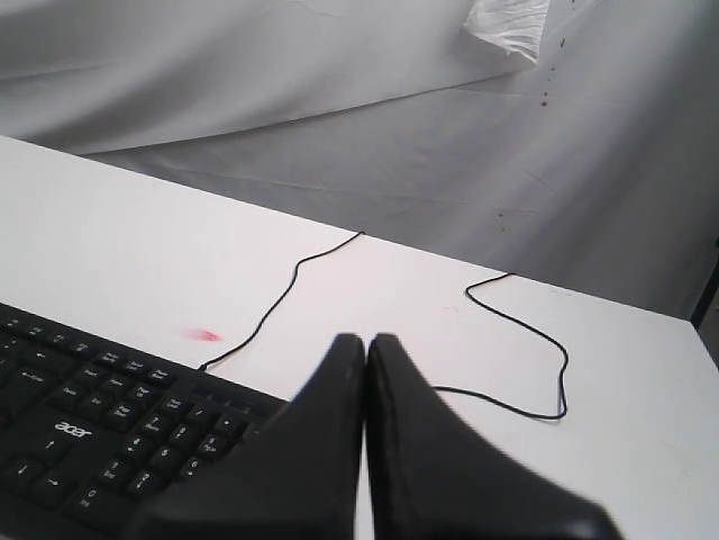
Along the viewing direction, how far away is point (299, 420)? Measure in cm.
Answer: ~7.9 centimeters
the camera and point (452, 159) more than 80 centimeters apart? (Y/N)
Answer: Y
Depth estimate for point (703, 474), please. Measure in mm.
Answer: ~427 millimeters
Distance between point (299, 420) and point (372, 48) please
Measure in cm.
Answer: ~112.8 centimeters
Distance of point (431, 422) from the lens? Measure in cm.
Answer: ~7.9 centimeters
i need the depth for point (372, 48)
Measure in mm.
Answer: ~1123 millimeters
